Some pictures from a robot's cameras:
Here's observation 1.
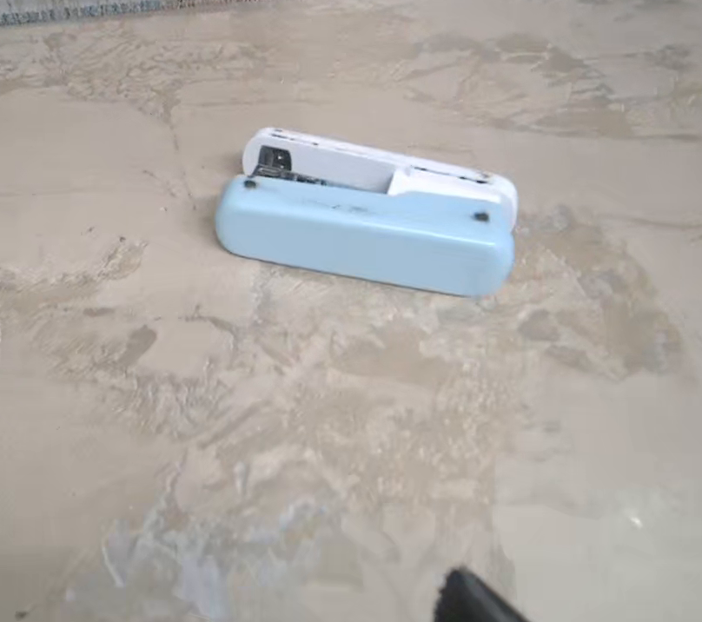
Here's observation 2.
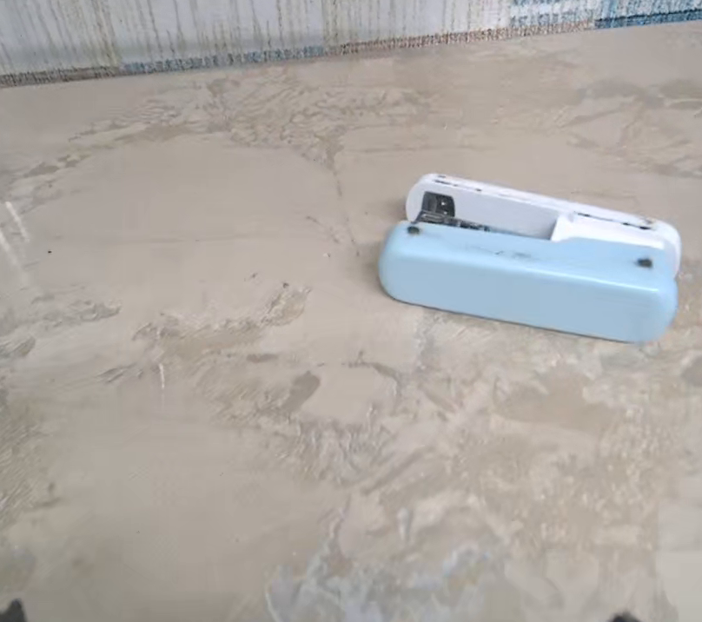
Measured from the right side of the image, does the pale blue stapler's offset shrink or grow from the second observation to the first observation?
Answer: grow
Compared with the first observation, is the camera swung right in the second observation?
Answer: no
